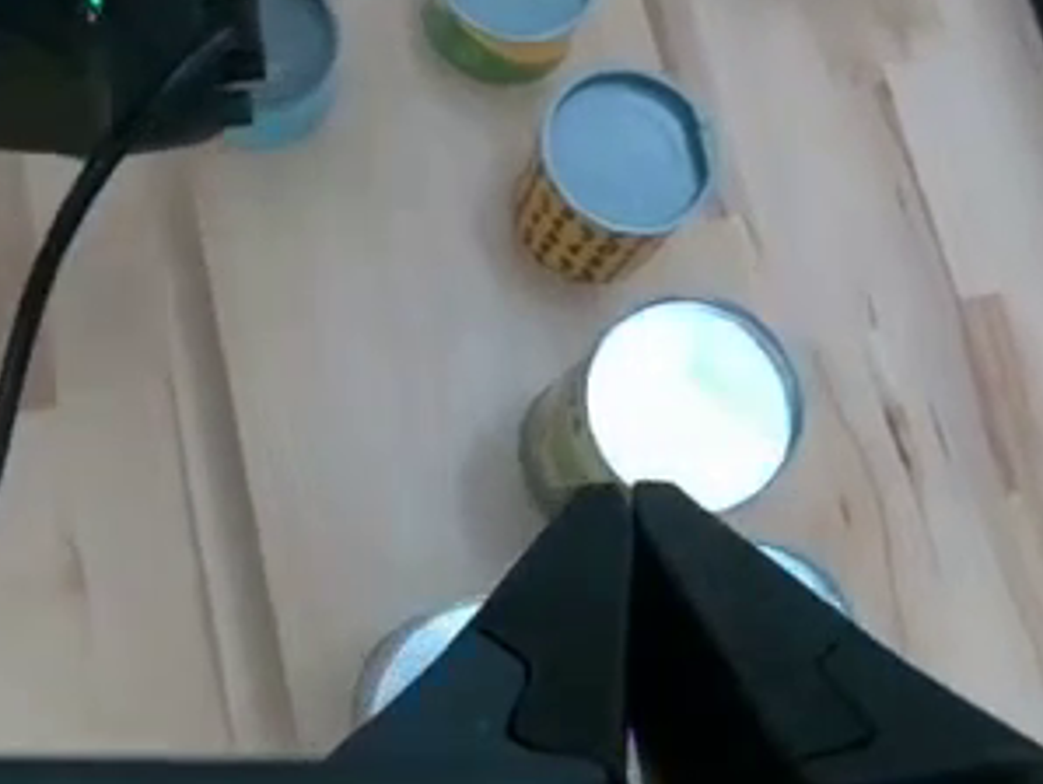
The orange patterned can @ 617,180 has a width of 5.8 centimetres.
